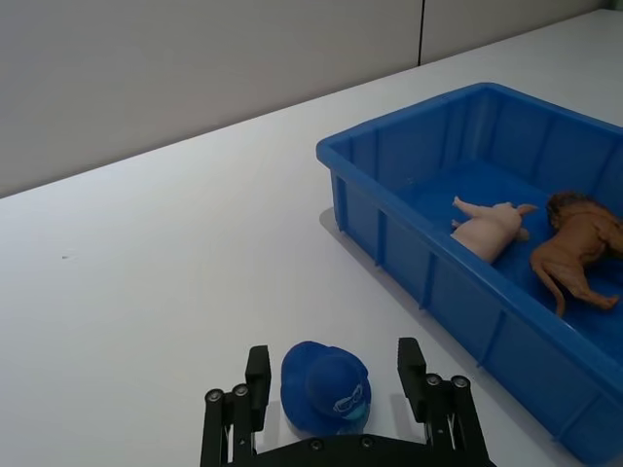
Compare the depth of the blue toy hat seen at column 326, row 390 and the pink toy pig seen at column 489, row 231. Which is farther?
pink toy pig
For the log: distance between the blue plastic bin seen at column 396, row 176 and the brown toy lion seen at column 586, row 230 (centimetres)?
13.3
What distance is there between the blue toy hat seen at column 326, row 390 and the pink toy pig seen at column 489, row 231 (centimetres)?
15.0
